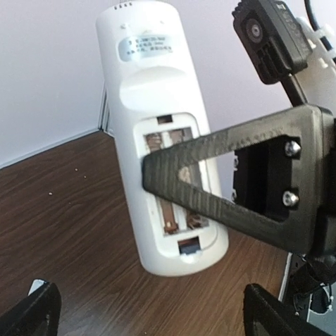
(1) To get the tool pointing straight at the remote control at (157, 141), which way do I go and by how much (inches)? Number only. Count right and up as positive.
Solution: 0.1, 2.3
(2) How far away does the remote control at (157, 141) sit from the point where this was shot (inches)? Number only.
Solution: 4.1
